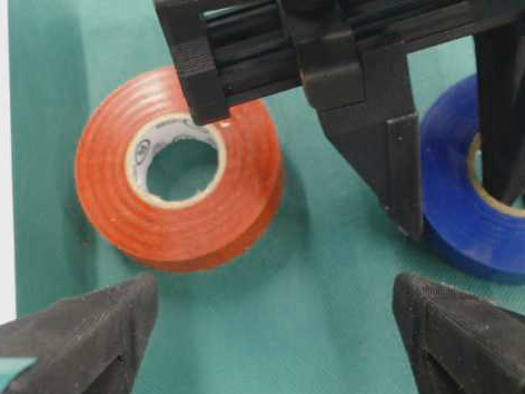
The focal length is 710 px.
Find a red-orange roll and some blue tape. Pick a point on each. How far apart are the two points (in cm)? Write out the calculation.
Red-orange roll: at (199, 233), depth ≈ 24.3 cm
Blue tape: at (491, 244), depth ≈ 23.1 cm
Offset across the image ≈ 9.6 cm
Depth offset = 24.3 - 23.1 = 1.2 cm
Total distance = sqrt(offset across the image^2 + depth offset^2) = sqrt(9.6^2 + 1.2^2) = 9.7 cm
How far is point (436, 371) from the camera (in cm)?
13.8
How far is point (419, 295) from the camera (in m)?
0.140
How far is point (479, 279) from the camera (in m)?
0.246
